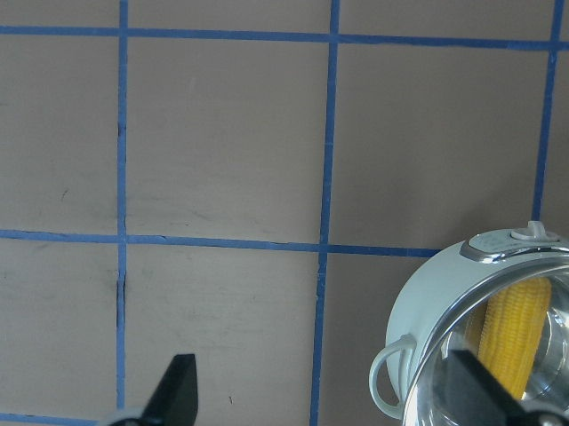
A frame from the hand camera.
<question>Assess if point column 457, row 280 is at a larger distance from the camera than point column 464, row 208.</question>
<answer>no</answer>
<question>What is the distance between the camera and point column 180, row 19? In millimeters, please. No need to be exact. Tell me briefly.</question>
<answer>The camera is 468 millimetres from point column 180, row 19.</answer>
<question>Say whether point column 461, row 229 is located less than 860 millimetres from the camera that shot this.</question>
<answer>yes</answer>
<question>From this vantage point, how far off is point column 270, row 398? In millimeters, please. No need to be exact. Tell me briefly.</question>
<answer>503 millimetres or so.</answer>
<question>What's the distance to point column 212, row 158 from the camera position? In millimeters, please. No need to be exact. Tell me briefly.</question>
<answer>I'd say 481 millimetres.</answer>
<question>Estimate the distance that separates point column 180, row 19 and point column 461, row 229. In millimeters, please. No need to be exact. Tell me briefly.</question>
<answer>It's about 404 millimetres.</answer>
<question>Find the distance between point column 237, row 47 and the camera. In millimeters, please. No need to be exact. Tell me briefly.</question>
<answer>Point column 237, row 47 sits about 469 millimetres away.</answer>
